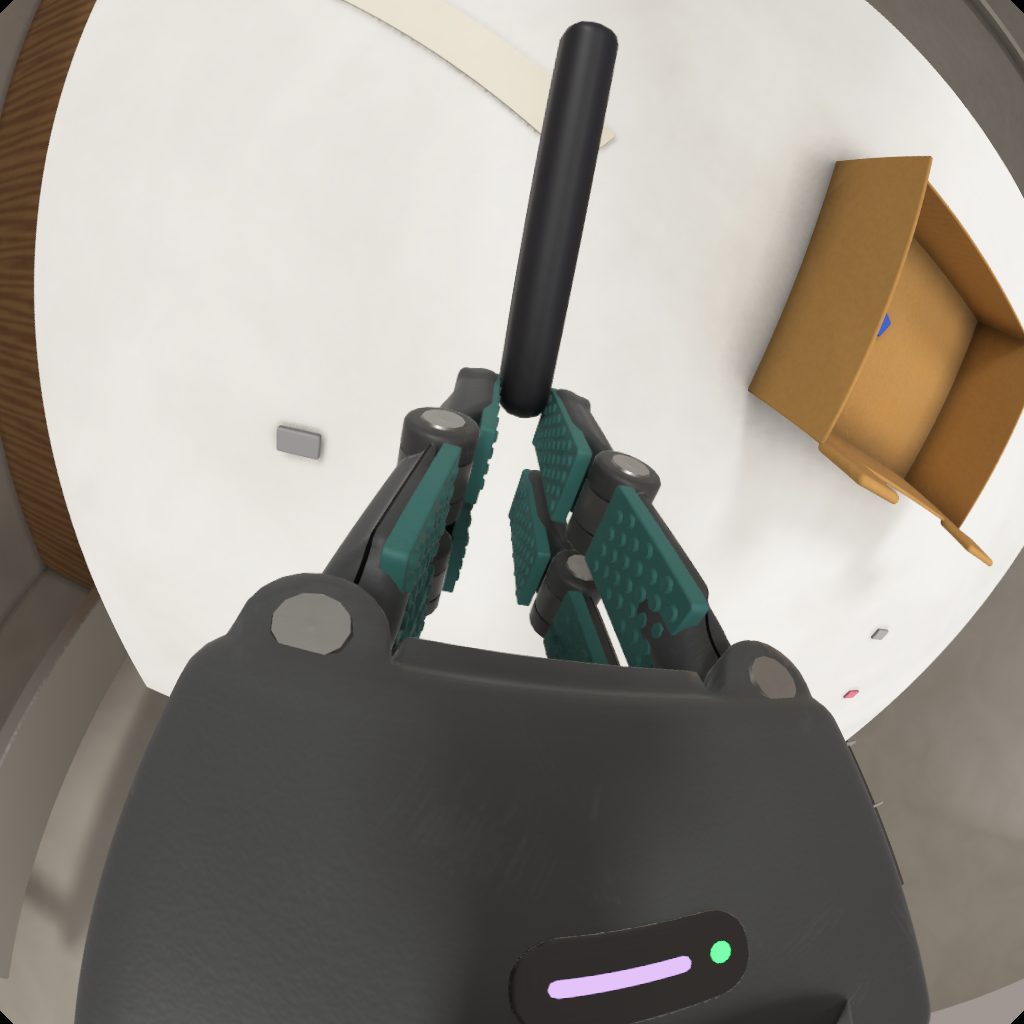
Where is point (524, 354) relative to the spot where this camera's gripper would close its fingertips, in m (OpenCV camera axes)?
(0.005, -0.033, -0.012)

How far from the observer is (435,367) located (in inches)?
13.44

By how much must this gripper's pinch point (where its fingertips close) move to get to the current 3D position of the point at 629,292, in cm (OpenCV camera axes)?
(9.7, -16.6, 18.0)

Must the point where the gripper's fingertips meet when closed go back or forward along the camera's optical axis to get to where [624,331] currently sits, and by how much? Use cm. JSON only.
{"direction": "forward", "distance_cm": 19.9}

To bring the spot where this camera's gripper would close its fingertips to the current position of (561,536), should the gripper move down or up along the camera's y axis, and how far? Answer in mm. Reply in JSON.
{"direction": "down", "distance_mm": 18}

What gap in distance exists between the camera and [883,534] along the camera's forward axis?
1.529 ft

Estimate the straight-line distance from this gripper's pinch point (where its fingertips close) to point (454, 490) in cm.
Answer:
4.3

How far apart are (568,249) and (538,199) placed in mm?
16

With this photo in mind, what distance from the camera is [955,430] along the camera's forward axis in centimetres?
32.6

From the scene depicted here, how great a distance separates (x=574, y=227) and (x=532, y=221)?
0.01 meters

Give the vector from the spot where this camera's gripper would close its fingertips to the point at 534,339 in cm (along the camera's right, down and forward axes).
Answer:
(0.8, -3.7, -1.5)

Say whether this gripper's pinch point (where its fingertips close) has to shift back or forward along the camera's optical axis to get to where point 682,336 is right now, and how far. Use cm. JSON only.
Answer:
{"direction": "forward", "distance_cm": 20.0}

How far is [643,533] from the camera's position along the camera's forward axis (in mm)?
74

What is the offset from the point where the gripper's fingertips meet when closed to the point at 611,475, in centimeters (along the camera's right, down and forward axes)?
(2.2, 0.4, -4.2)

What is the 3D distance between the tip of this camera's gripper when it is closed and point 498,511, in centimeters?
29.5

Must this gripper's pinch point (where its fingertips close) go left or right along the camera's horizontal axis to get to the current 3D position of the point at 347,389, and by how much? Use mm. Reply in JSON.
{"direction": "left", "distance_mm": 142}

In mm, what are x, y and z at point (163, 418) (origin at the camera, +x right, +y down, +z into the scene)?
(-369, -99, 344)

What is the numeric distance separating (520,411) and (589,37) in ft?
0.38

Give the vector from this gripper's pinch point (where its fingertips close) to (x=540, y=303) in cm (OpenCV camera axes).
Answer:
(0.9, -4.6, -2.1)

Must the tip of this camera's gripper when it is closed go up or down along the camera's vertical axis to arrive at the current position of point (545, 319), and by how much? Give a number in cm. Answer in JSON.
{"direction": "up", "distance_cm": 4.2}
